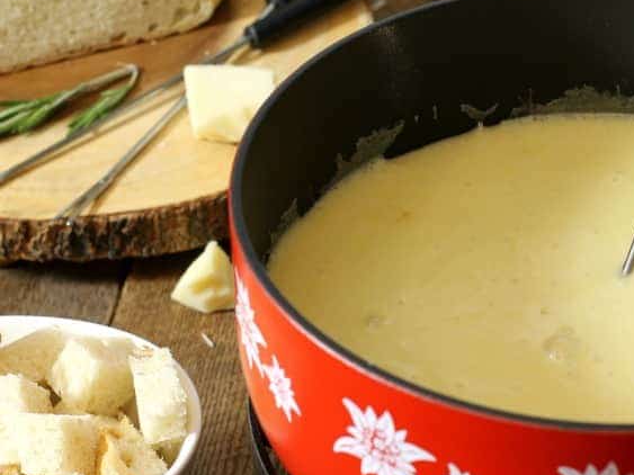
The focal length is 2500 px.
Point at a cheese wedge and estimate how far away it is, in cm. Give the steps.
Pixel: (224, 98)
Edges: (190, 119), (271, 71)
Size in the image = √((271 − 190)² + (119 − 71)²) = 94 px
Physical size ≈ 4.1 cm
Distance = focal length × physical size / size in the image = 2500 × 4.1 / 94 = 109.0 cm
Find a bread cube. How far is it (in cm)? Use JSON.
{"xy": [123, 466], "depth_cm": 89.1}
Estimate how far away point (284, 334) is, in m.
0.77
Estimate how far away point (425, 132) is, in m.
0.94
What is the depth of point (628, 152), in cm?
94.3
